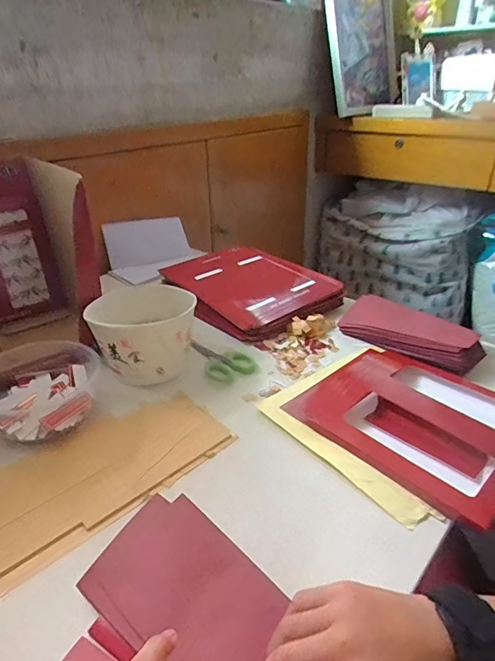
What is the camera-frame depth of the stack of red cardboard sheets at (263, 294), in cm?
77.5
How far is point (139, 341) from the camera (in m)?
0.541
